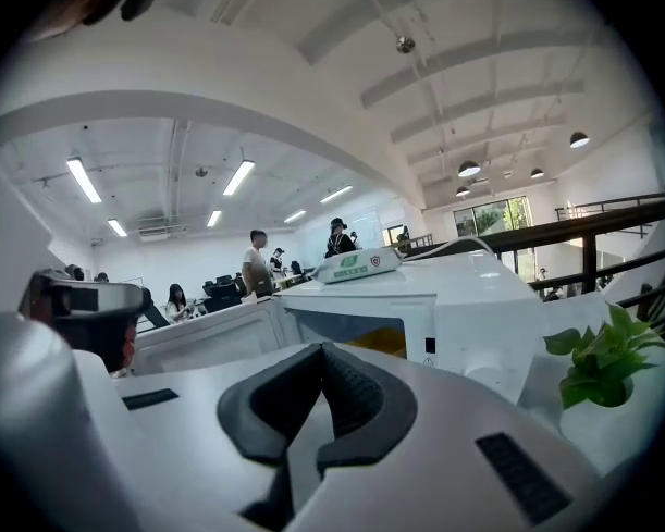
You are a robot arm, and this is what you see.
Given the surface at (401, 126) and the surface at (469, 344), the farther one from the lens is the surface at (401, 126).
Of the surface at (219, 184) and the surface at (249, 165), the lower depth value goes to the surface at (249, 165).
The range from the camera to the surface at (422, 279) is 0.23 m.
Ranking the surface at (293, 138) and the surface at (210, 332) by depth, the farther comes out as the surface at (293, 138).
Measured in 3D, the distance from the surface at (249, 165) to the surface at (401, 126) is 3.57 m.
